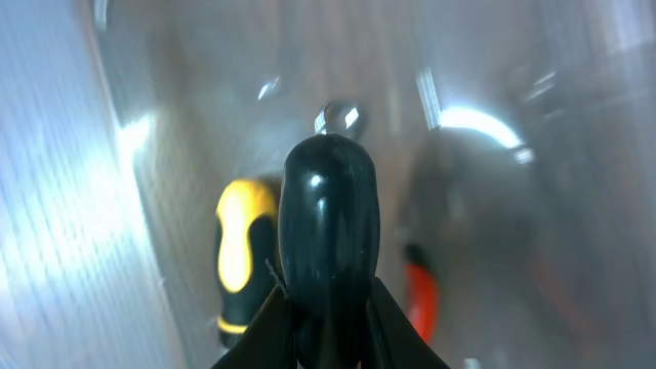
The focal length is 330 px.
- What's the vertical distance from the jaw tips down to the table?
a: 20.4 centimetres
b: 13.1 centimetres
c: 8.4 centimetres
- c
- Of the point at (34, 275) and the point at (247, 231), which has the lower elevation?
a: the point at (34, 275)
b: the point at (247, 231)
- a
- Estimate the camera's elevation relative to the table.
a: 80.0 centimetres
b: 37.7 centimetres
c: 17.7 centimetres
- c
